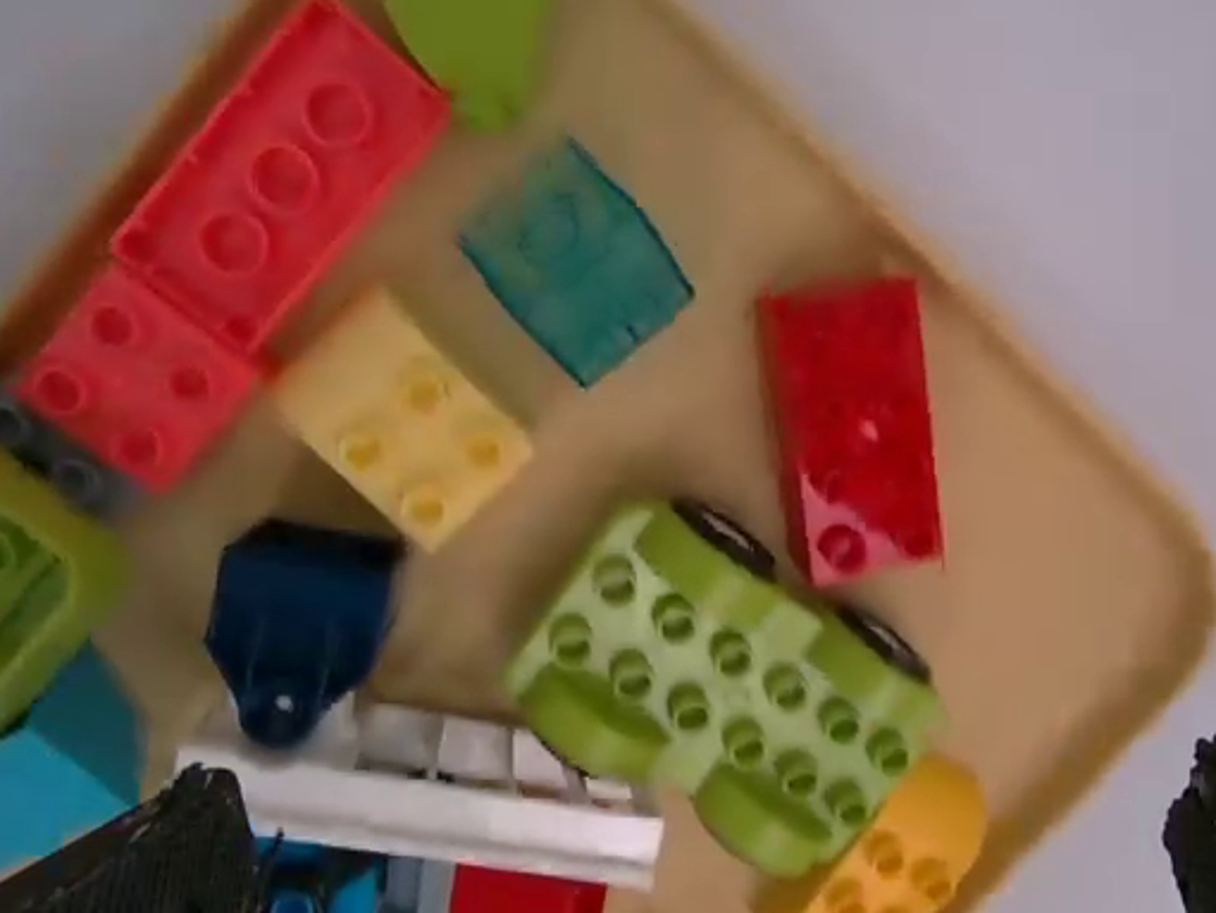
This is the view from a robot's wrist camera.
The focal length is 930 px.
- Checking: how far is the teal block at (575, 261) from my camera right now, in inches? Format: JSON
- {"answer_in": 7.4}
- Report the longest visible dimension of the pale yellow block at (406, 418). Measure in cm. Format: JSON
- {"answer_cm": 4.5}
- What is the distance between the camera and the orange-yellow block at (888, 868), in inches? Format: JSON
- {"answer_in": 9.2}
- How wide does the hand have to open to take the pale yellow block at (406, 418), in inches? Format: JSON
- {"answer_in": 1.3}
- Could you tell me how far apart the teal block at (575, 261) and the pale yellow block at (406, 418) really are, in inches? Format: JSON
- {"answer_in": 1.8}
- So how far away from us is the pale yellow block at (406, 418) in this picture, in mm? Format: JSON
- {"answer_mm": 188}
